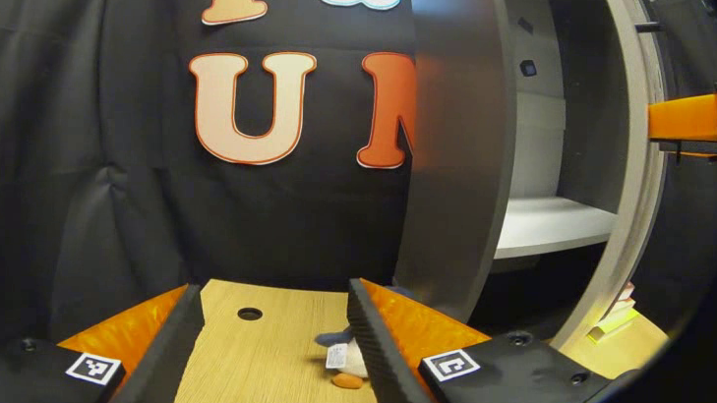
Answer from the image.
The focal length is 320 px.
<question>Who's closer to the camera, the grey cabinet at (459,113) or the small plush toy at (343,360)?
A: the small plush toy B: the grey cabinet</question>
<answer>B</answer>
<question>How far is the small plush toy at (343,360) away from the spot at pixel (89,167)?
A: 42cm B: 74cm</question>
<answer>B</answer>
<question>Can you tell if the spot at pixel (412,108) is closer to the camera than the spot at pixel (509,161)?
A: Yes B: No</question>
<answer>B</answer>
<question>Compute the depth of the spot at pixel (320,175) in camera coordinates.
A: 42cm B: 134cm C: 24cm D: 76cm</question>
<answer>D</answer>
